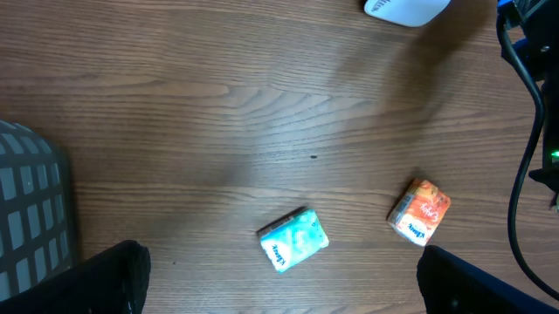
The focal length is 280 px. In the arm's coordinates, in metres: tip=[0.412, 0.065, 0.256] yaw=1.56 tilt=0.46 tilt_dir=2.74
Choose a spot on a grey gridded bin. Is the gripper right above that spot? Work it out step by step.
Grey gridded bin: pixel (37, 226)
Spot straight below the gripper: (241, 176)
Gap right in the picture ≈ -0.172 m
Gap up in the picture ≈ -0.031 m
Picture right, in the arm's axes = (cos(yaw), sin(yaw)) = (cos(1.56), sin(1.56)) = (0.011, 1.000)
Picture up, in the arm's axes = (-sin(yaw), cos(yaw)) = (-1.000, 0.011)
Move = gap right * picture right + gap up * picture up = -0.172 * (0.011, 1.000) + (-0.031) * (-1.000, 0.011) = (0.029, -0.172) m
Goal = tip + move = (0.412, 0.065) + (0.029, -0.172) = (0.441, -0.107) m
Distance to move = sqrt(0.029^2 + (-0.172)^2) = 0.174 m
Lined up (within 0.02 m)? 0.174 >= 0.02, so no
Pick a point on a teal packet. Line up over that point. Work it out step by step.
Teal packet: pixel (293, 238)
Spot straight below the gripper: (241, 176)
Gap right in the picture ≈ 0.062 m
Gap up in the picture ≈ -0.072 m
Picture right, in the arm's axes = (cos(yaw), sin(yaw)) = (cos(1.56), sin(1.56)) = (0.011, 1.000)
Picture up, in the arm's axes = (-sin(yaw), cos(yaw)) = (-1.000, 0.011)
Move = gap right * picture right + gap up * picture up = 0.062 * (0.011, 1.000) + (-0.072) * (-1.000, 0.011) = (0.073, 0.061) m
Goal = tip + move = (0.412, 0.065) + (0.073, 0.061) = (0.485, 0.126) m
Distance to move = sqrt(0.073^2 + 0.061^2) = 0.095 m
Lined up before the move (within 0.02 m)? 0.095 >= 0.02, so no
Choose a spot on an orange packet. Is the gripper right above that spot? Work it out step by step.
Orange packet: pixel (417, 213)
Spot straight below the gripper: (241, 176)
Gap right in the picture ≈ 0.226 m
Gap up in the picture ≈ -0.047 m
Picture right, in the arm's axes = (cos(yaw), sin(yaw)) = (cos(1.56), sin(1.56)) = (0.011, 1.000)
Picture up, in the arm's axes = (-sin(yaw), cos(yaw)) = (-1.000, 0.011)
Move = gap right * picture right + gap up * picture up = 0.226 * (0.011, 1.000) + (-0.047) * (-1.000, 0.011) = (0.049, 0.225) m
Goal = tip + move = (0.412, 0.065) + (0.049, 0.225) = (0.461, 0.290) m
Distance to move = sqrt(0.049^2 + 0.225^2) = 0.230 m
Lined up (within 0.02 m)? 0.230 >= 0.02, so no
